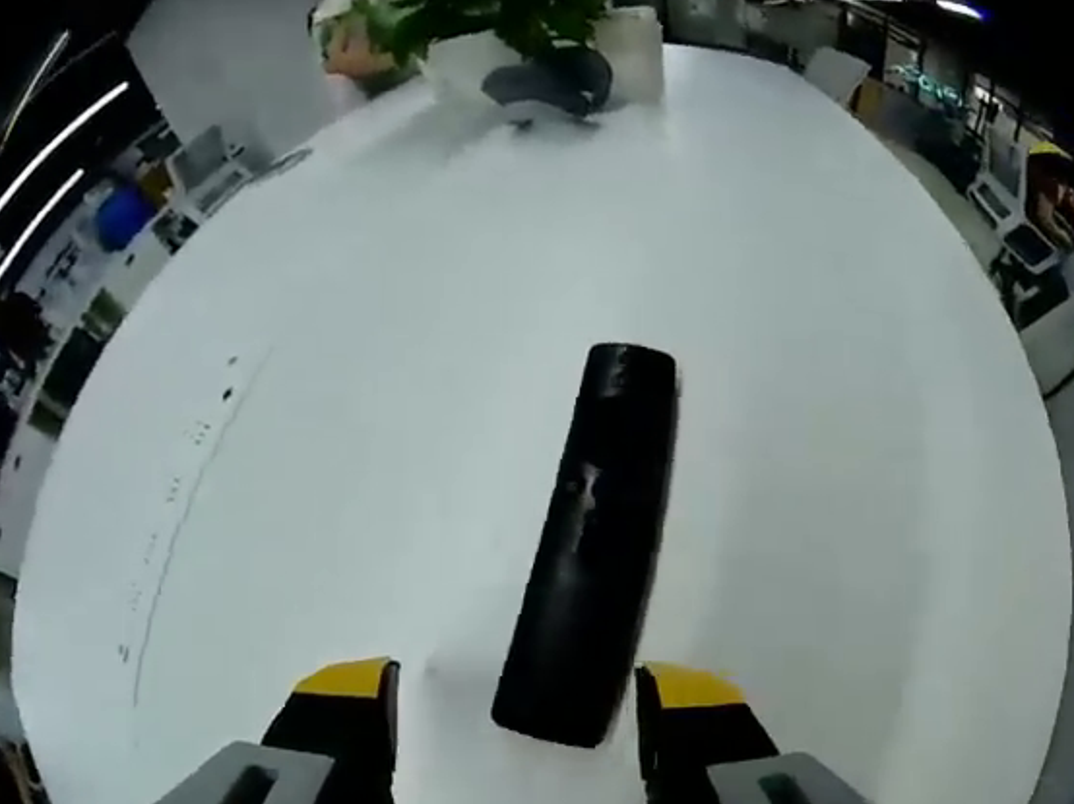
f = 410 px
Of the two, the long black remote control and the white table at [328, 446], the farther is the white table.
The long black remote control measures 4.1 centimetres across.
